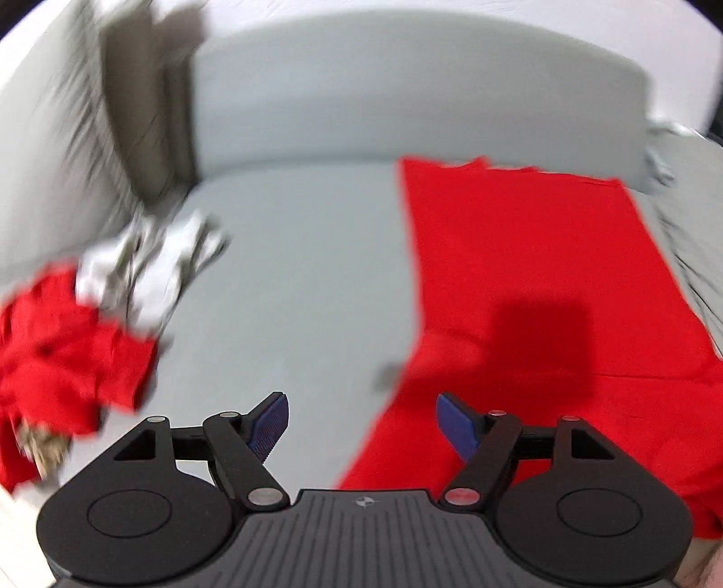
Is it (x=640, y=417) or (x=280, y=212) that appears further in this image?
(x=280, y=212)

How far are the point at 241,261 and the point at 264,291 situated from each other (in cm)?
5.5

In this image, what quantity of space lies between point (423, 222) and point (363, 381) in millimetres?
192

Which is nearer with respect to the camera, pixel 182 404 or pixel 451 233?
pixel 182 404

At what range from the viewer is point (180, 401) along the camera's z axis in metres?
0.250

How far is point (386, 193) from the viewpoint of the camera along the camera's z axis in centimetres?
38.7

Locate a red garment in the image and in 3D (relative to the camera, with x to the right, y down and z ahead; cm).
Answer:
(520,272), at (15.0, -5.0, 30.4)

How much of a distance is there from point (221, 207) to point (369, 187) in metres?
0.194

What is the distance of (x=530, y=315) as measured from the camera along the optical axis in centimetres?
27.3

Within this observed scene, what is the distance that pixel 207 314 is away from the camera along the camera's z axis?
0.298 m

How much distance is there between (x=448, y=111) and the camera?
0.431m

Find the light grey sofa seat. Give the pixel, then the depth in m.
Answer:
[294, 272], 0.322 m

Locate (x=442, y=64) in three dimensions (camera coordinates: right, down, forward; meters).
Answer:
(0.111, -0.380, 0.381)

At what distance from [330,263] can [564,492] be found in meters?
0.295

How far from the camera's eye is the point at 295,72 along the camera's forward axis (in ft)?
1.345

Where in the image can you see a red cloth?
[59,348]

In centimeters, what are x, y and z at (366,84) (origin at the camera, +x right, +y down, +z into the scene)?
(0.0, -35.9, 41.8)

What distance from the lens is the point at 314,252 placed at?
0.336 metres

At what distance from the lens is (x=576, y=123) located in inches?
15.78

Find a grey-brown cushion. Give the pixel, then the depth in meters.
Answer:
(145, 100), 0.355 meters
